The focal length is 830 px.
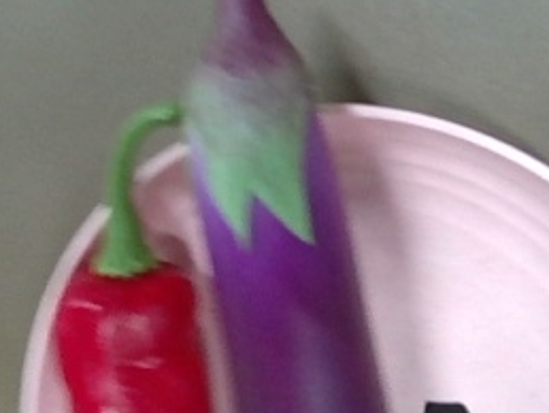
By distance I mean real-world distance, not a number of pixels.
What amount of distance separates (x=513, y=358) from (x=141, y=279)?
0.103 meters

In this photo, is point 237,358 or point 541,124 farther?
point 541,124

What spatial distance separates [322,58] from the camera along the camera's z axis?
243mm

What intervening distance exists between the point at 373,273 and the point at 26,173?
128 millimetres

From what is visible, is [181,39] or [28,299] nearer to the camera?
[181,39]

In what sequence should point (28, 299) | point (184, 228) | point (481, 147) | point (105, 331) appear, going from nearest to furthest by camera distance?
point (481, 147), point (105, 331), point (184, 228), point (28, 299)

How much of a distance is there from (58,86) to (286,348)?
0.138 meters

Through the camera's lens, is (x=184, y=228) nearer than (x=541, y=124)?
No

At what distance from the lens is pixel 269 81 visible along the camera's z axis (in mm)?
186

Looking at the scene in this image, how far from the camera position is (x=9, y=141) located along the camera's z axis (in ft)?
0.939

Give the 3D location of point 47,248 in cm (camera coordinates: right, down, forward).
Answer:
(-7.8, 1.4, 28.4)

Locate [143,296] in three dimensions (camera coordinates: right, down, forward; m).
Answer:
(-0.036, 0.025, 0.231)

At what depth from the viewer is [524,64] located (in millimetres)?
223

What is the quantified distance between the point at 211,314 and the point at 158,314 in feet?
0.072

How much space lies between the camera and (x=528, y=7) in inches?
8.71

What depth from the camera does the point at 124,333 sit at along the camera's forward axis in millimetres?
228

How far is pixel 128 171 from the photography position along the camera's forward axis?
22.9 cm

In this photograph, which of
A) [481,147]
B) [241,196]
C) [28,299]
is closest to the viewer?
[241,196]

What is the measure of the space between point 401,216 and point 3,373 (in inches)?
6.17

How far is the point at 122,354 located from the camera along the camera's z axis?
0.229 m

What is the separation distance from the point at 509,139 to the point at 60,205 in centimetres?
14.9

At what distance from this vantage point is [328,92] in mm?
243

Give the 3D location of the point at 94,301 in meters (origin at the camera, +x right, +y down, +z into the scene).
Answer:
(-0.050, 0.026, 0.230)
